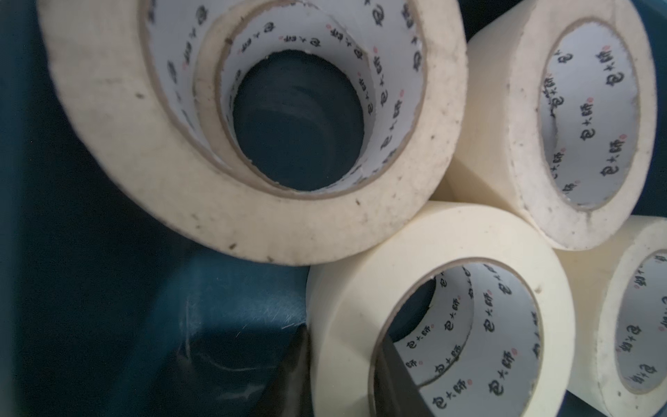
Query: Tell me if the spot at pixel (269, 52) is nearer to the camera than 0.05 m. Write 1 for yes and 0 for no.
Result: 0
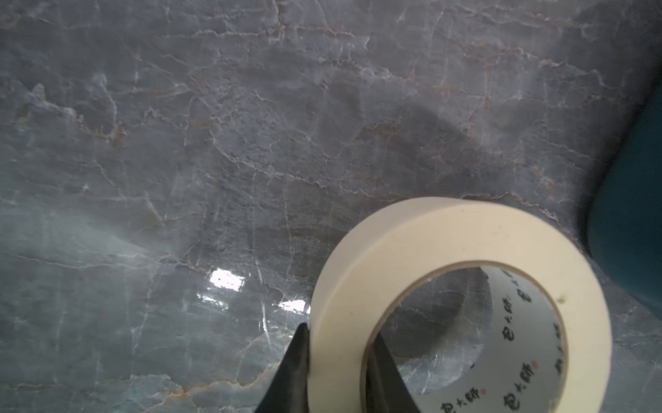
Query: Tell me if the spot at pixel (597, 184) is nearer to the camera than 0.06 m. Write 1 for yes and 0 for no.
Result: 0
